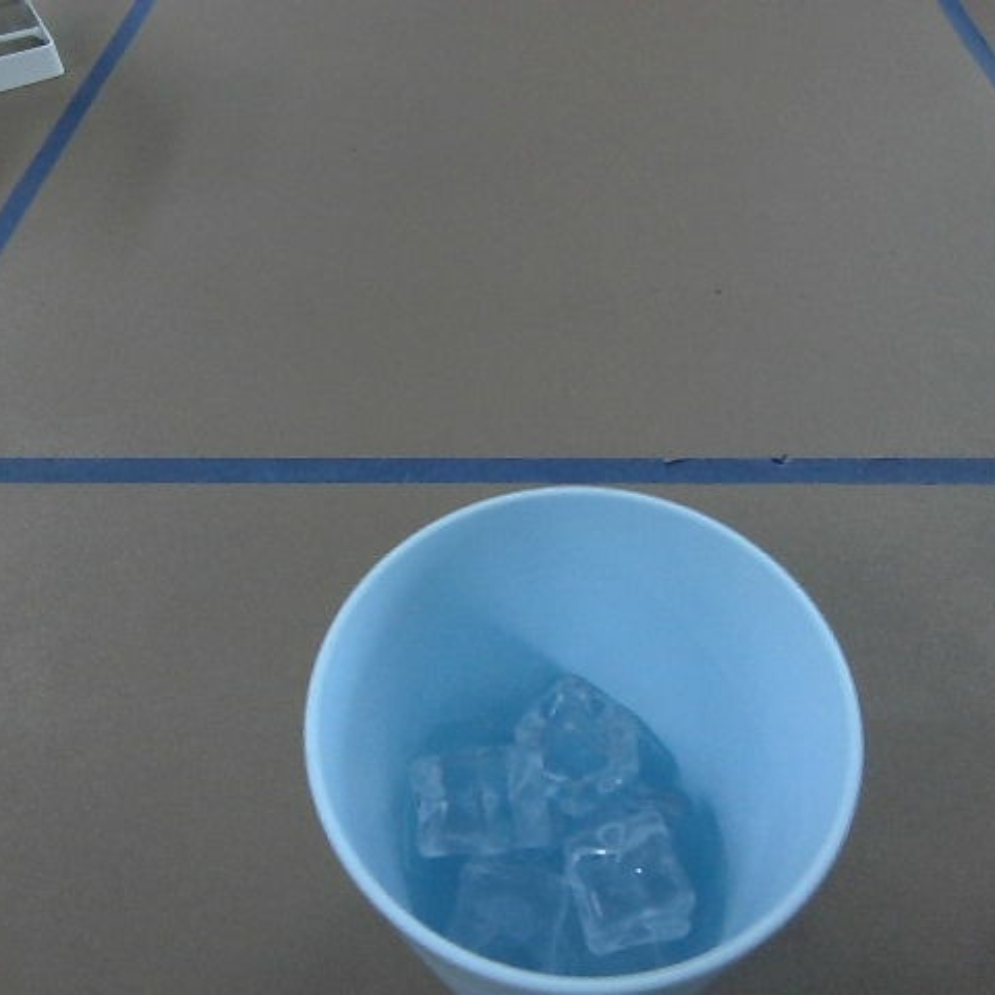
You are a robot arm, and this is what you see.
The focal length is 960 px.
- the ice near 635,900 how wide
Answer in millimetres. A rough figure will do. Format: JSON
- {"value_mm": 20}
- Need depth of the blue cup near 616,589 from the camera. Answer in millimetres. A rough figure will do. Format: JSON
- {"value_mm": 172}
